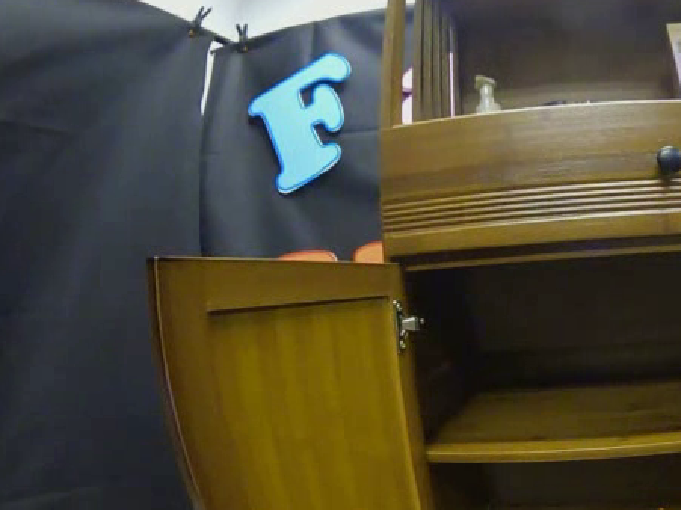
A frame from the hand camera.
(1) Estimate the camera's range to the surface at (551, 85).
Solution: 71.4 centimetres.
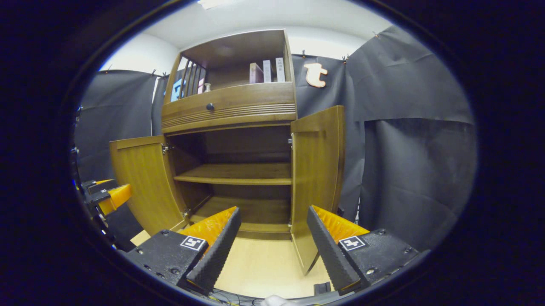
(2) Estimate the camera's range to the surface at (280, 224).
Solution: 56.8 centimetres.
